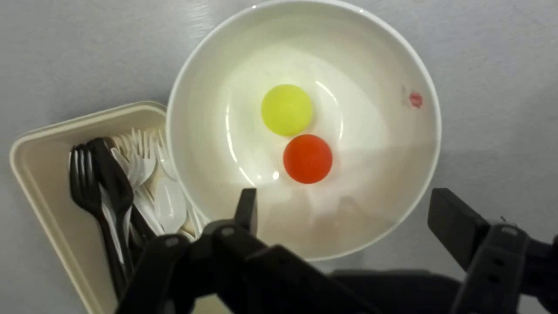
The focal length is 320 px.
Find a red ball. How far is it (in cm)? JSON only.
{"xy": [307, 159], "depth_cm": 27.0}
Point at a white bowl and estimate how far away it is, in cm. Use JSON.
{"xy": [386, 74], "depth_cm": 21.8}
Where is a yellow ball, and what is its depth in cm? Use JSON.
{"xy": [287, 109], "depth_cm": 25.6}
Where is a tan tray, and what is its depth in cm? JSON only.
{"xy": [47, 175], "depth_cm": 28.6}
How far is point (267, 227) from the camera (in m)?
0.259
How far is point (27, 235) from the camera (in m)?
0.344
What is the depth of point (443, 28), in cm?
25.0
